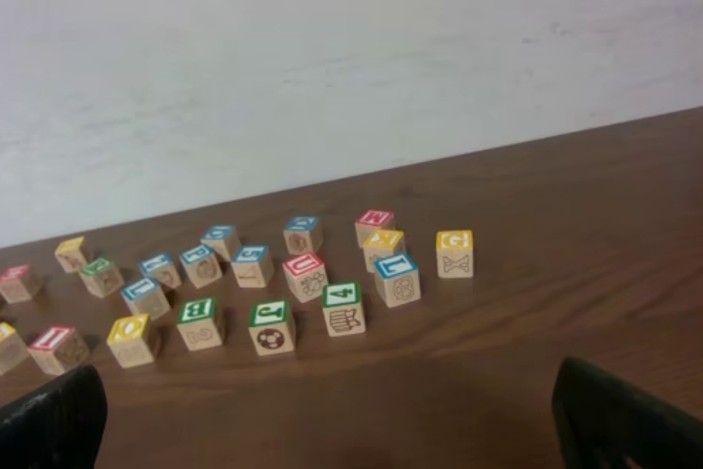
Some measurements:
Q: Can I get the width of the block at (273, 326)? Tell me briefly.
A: The estimated width of the block at (273, 326) is 3.4 centimetres.
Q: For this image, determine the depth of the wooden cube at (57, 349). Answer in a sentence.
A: In camera coordinates, the wooden cube at (57, 349) has a depth of 36.6 centimetres.
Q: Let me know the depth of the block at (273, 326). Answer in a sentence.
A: The distance between the camera and the block at (273, 326) comes out to 33.7 centimetres.
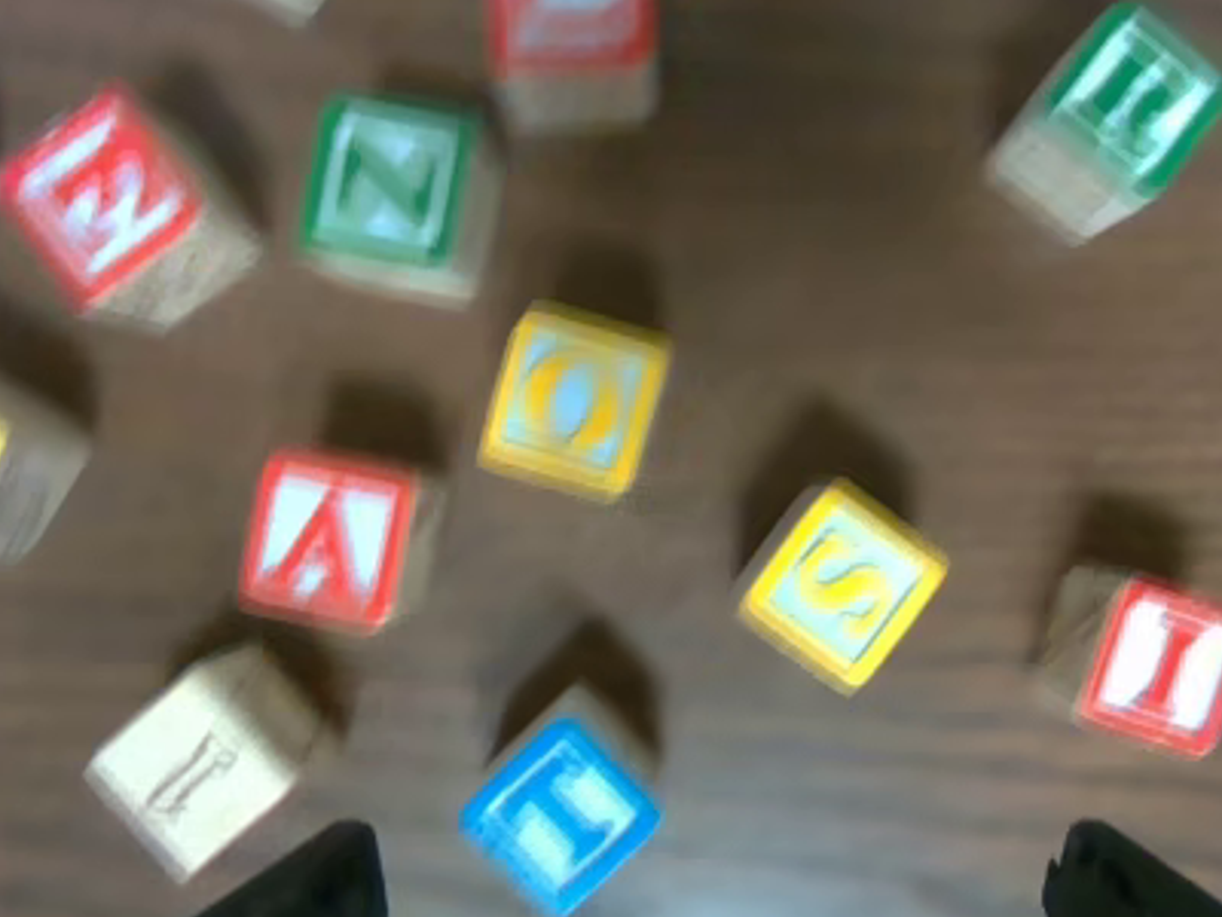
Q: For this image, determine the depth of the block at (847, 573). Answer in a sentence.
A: In camera coordinates, the block at (847, 573) has a depth of 19.6 centimetres.
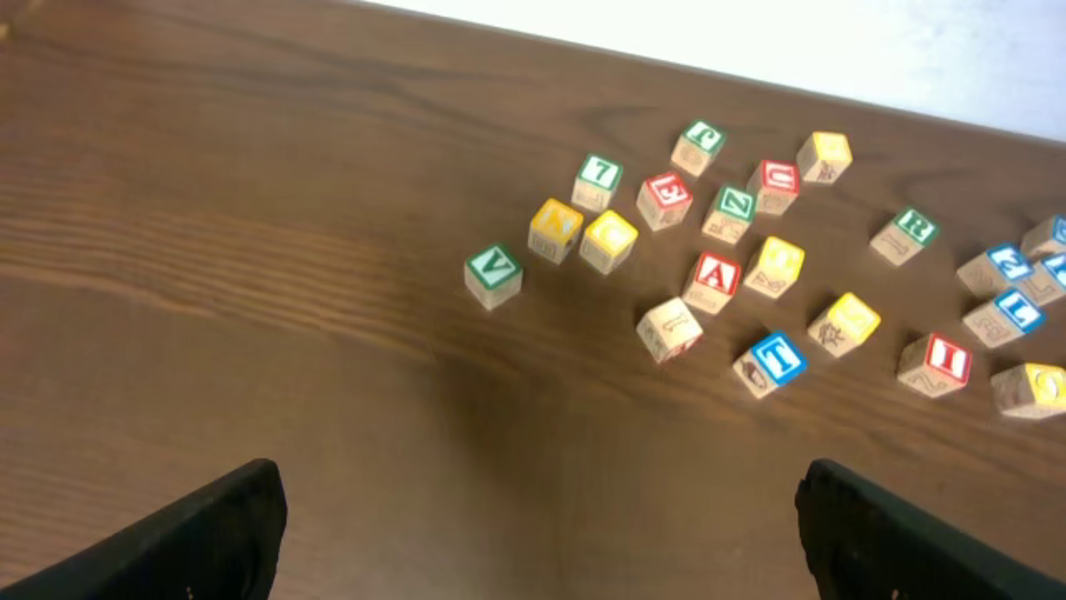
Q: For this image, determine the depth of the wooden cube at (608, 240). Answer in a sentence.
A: In camera coordinates, the wooden cube at (608, 240) has a depth of 39.1 centimetres.
